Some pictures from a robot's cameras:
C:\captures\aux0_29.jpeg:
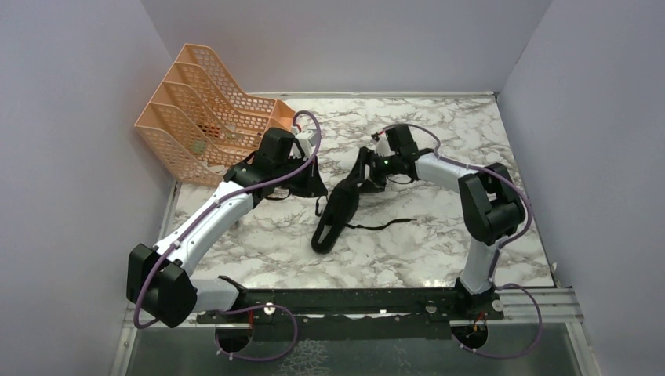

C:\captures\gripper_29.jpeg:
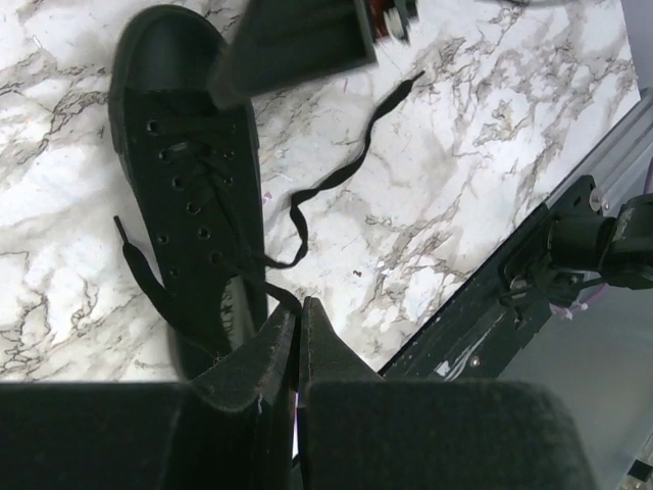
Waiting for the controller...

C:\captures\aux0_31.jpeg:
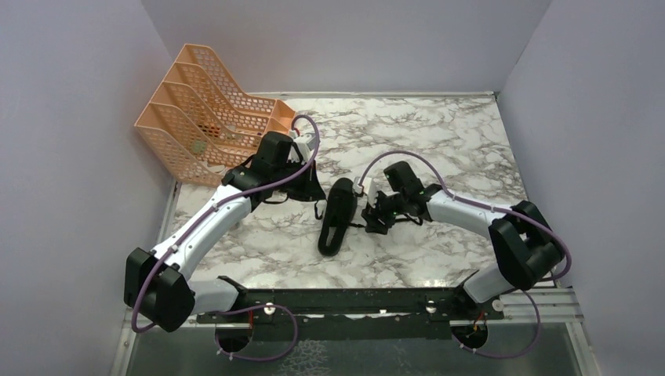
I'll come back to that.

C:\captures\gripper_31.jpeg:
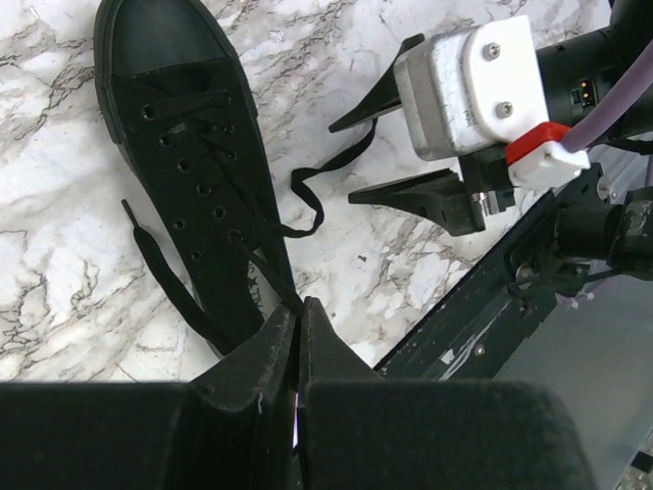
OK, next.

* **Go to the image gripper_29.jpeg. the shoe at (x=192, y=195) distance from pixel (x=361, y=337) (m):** 0.204
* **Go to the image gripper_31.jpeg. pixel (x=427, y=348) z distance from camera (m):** 0.432
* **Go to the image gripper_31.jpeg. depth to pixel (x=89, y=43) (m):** 0.255
